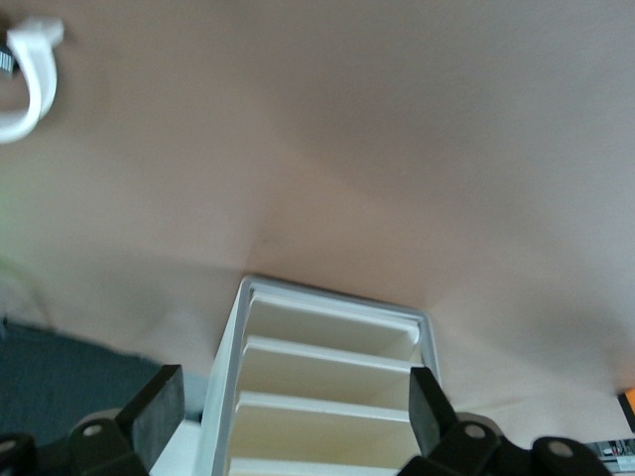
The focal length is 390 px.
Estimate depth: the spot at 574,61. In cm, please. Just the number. 27.4
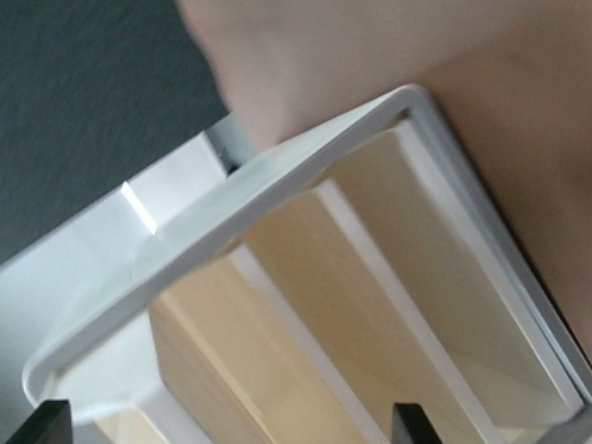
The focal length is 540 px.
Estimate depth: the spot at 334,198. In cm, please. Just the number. 33.5
